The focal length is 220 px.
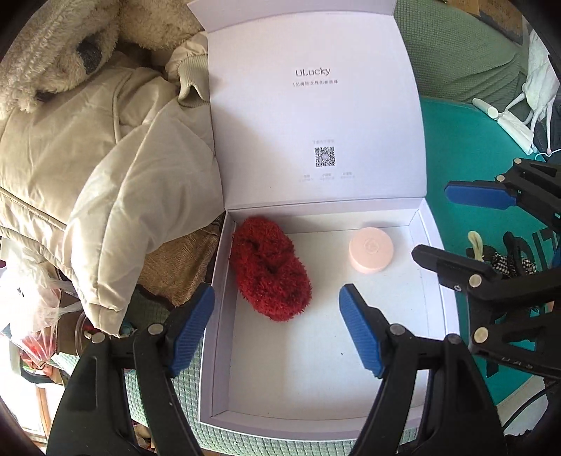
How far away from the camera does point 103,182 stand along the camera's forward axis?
0.400 ft

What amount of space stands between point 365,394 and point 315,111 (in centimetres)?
26.6

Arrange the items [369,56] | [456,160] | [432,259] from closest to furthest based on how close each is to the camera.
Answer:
1. [432,259]
2. [369,56]
3. [456,160]

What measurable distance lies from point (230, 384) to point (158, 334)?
16.9cm

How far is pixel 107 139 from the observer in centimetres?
14.5

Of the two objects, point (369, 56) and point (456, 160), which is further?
point (456, 160)

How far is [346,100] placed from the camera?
0.485ft

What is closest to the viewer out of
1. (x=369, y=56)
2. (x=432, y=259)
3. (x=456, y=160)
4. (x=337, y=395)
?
(x=432, y=259)

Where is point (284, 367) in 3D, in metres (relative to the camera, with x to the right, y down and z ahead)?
(0.007, 0.143, 0.186)

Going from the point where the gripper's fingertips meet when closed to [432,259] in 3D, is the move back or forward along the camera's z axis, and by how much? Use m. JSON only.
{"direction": "back", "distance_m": 0.024}

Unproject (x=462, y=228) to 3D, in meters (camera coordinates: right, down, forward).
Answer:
(0.254, 0.003, 0.216)

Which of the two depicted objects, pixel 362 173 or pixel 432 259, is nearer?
pixel 432 259

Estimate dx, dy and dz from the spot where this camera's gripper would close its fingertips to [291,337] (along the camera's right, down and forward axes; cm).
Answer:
(1.5, 8.0, 7.1)

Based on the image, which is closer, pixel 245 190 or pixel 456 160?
pixel 245 190

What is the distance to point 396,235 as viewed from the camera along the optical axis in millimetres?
215

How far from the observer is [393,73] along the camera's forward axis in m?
0.13

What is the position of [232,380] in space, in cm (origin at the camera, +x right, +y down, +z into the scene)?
(-4.8, 16.5, 18.5)

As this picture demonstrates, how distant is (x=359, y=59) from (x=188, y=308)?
21.7cm

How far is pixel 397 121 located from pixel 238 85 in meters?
0.14

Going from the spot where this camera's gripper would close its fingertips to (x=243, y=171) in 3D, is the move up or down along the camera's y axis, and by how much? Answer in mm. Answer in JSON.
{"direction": "up", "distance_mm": 82}

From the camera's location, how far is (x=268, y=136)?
0.17 metres

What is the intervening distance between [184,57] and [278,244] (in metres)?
0.21

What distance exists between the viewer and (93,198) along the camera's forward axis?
0.12 meters

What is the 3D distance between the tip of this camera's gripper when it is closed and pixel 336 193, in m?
0.09

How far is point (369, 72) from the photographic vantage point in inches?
5.35

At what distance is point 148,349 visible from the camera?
0.06m

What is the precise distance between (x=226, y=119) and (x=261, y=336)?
0.705 feet
